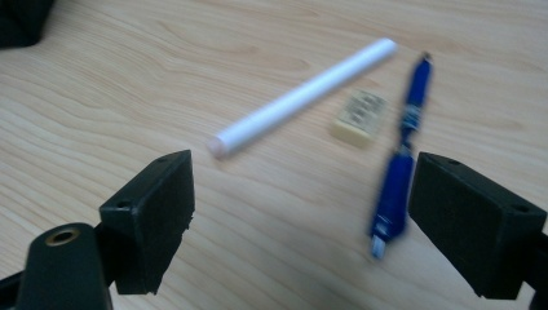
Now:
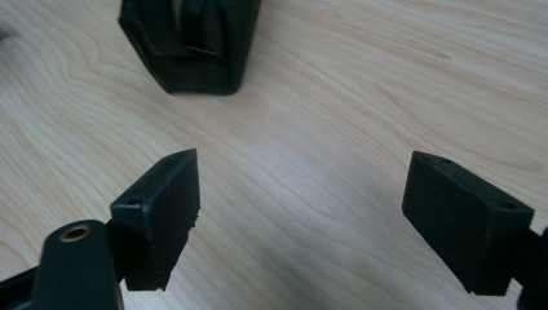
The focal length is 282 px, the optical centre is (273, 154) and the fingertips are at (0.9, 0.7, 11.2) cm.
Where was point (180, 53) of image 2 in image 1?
out of view
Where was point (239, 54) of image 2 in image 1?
[24, 8]
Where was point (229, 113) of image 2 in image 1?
[31, 58]
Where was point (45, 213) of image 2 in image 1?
out of view
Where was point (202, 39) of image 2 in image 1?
out of view
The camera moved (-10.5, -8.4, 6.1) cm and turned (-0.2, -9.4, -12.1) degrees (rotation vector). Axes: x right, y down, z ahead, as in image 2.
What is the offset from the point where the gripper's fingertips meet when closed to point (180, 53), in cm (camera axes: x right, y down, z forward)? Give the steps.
Match in image 1: out of view, so can't triangulate
Estimated depth ≈ 16.2 cm
Right of the camera = (x − centre x) × depth / focal length = (180 − 273) × 16.2 / 282 = -5.3 cm
Down from the camera = (y − centre y) × depth / focal length = (53 − 154) × 16.2 / 282 = -5.8 cm
Offset = (right, down, depth) − fingertips = (-5.3, -5.8, 16.2) − (0.9, 0.7, 11.2) = (-6.2, -6.5, 5.0) cm
Between the fingers? no
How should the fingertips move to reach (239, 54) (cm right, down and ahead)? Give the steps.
Match in image 1: (24, 8)
Lens distortion: small
Without the rotation = (24, 8) rotated by (0.2, 9.4, 12.1) degrees = (126, -17)
Parallax in x = 126 − 239 = -113 px
Pixels from centre = 126 − 273 = -147 px
Depth = (focal length × move right − pixels from centre × move ahead) / parallax = (282 × (-10.5) − (-147) × 6.1) / (-113) = (-2961 − (-896.7)) / (-113) = -2064.3 / (-113) = 18.3 cm
Right of the camera = (x − centre x) × depth / focal length = (239 − 273) × 18.3 / 282 = -2.2 cm
Down from the camera = (y − centre y) × depth / focal length = (54 − 154) × 18.3 / 282 = -6.5 cm
Offset = (right, down, depth) − fingertips = (-2.2, -6.5, 18.3) − (0.9, 0.7, 11.2) = (-3.1, -7.2, 7.1) cm
Between the fingers? no
